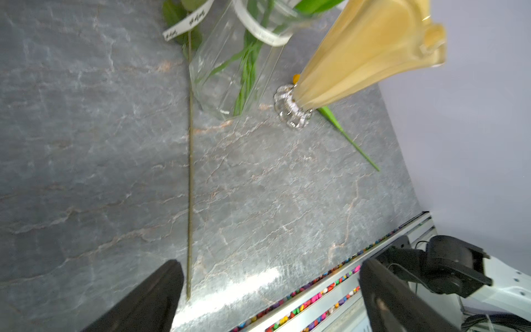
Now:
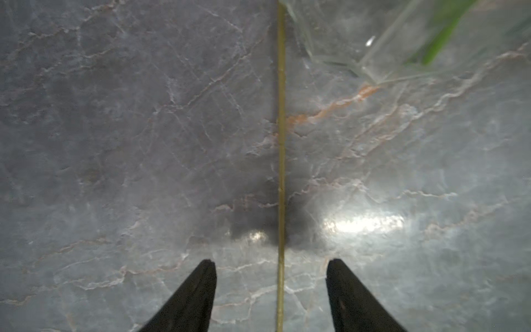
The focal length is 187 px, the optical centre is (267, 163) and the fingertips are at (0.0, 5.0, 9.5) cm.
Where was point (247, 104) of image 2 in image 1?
[175, 121]
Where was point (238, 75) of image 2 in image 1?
[171, 110]
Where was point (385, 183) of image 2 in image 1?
[234, 158]
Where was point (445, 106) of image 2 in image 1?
[249, 134]
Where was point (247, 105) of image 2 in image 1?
[175, 122]
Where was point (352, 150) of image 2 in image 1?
[220, 145]
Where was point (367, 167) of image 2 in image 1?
[226, 151]
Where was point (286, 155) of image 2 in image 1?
[193, 144]
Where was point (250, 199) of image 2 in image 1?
[174, 162]
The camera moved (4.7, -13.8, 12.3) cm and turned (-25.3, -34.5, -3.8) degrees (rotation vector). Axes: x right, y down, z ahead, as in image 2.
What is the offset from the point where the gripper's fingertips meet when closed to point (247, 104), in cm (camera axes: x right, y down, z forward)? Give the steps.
Match in image 1: (175, 121)
Lens distortion: small
Corrected for the turn = (175, 121) rotated by (25.3, 34.5, 3.8) degrees = (296, 23)
Disparity in y = 23 − 104 = -81 px
Pixels from centre = 23 − 163 = -140 px
Depth = (focal length × move down − pixels from centre × move ahead) / disparity = (187 × (-13.8) − (-140) × 12.3) / (-81) = (-2580.6 − (-1722)) / (-81) = -858.6 / (-81) = 10.6 cm
Right of the camera = (x − centre x) × depth / focal length = (247 − 267) × 10.6 / 187 = -1.1 cm
Down from the camera = (y − centre y) × depth / focal length = (104 − 163) × 10.6 / 187 = -3.3 cm
Offset = (right, down, depth) − fingertips = (-1.1, -3.3, 10.6) − (0.0, 5.0, 9.5) = (-1.1, -8.3, 1.1) cm
Is that point where the fingertips would close? no
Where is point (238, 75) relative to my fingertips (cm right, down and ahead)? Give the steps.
Match in image 1: (171, 110)
Lens distortion: small
Corrected for the turn = (171, 110) rotated by (25.3, 34.5, 3.8) degrees = (292, 8)
Disparity in y = 8 − 75 = -67 px
Pixels from centre = 8 − 163 = -155 px
Depth = (focal length × move down − pixels from centre × move ahead) / disparity = (187 × (-13.8) − (-155) × 12.3) / (-67) = (-2580.6 − (-1906.5)) / (-67) = -674.1 / (-67) = 10.1 cm
Right of the camera ≈ -1.6 cm
Down from the camera ≈ -4.4 cm
Offset = (right, down, depth) − fingertips = (-1.6, -4.4, 10.1) − (0.0, 5.0, 9.5) = (-1.6, -9.4, 0.6) cm
Is that point where the fingertips would close? no
